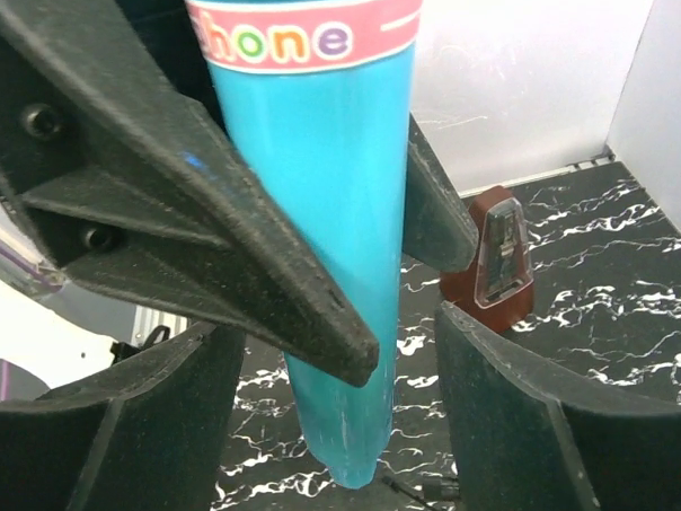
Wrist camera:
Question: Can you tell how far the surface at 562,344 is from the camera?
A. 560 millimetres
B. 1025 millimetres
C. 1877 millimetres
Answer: A.

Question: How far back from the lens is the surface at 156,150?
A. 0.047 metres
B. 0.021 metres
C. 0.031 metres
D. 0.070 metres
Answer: D.

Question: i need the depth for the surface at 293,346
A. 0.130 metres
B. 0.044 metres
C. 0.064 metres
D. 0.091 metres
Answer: D.

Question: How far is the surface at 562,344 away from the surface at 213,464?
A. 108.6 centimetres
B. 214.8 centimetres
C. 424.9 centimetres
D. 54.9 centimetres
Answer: D.

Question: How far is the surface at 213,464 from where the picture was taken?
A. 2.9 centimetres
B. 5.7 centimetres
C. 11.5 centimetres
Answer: C.

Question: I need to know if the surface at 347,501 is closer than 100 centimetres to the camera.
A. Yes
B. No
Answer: A.

